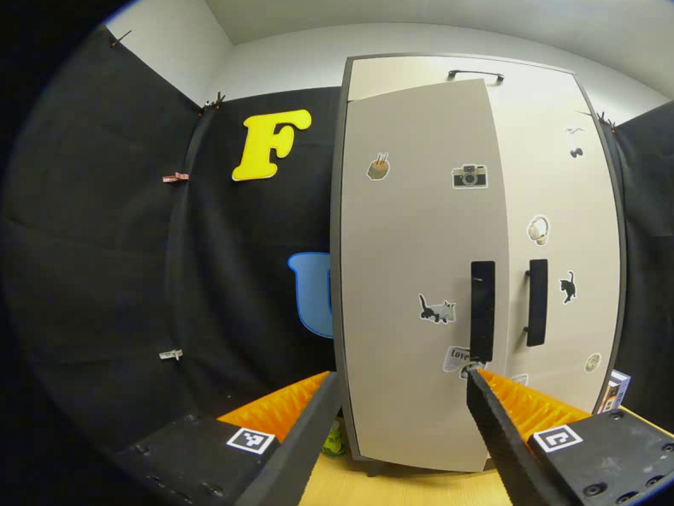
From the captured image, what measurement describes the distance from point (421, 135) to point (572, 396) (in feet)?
1.88

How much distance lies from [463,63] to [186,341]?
123.7cm

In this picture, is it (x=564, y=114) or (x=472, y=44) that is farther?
(x=472, y=44)

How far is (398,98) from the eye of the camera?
1.255 feet

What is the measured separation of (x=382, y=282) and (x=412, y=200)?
0.461 feet

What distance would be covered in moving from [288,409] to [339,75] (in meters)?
1.22

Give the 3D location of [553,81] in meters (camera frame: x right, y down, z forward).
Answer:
(0.399, -0.396, 0.307)

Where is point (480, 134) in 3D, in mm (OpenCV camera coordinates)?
(190, -189, 309)

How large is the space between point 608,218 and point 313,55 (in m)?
1.34

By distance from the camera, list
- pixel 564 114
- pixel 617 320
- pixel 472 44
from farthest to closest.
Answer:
pixel 472 44, pixel 564 114, pixel 617 320

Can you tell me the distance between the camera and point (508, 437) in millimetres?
60

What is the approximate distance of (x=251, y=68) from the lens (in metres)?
1.03

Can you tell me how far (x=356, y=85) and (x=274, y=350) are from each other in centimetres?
90.9

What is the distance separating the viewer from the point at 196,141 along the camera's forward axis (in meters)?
0.99

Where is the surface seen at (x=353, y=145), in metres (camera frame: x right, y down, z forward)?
(0.020, -0.203, 0.424)

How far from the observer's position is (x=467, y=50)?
798 mm

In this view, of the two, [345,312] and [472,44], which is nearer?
[345,312]

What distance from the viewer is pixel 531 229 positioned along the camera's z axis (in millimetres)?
320

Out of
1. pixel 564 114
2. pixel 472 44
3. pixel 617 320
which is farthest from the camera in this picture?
pixel 472 44

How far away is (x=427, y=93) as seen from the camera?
0.35 metres

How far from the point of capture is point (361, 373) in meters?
0.40

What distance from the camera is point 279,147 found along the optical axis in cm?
94.0
